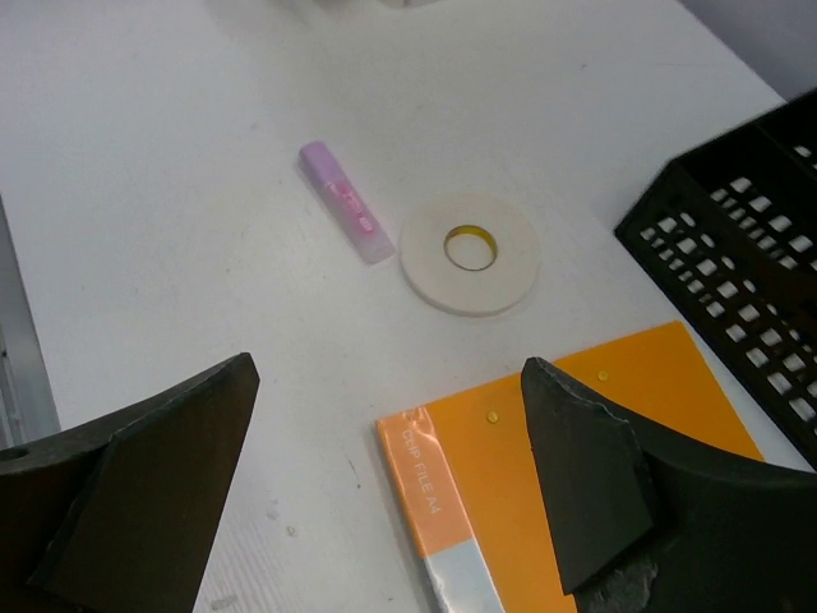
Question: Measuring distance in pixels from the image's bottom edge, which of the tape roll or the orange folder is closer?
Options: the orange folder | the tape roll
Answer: the orange folder

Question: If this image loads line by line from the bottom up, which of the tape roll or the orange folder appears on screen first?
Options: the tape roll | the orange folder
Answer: the orange folder

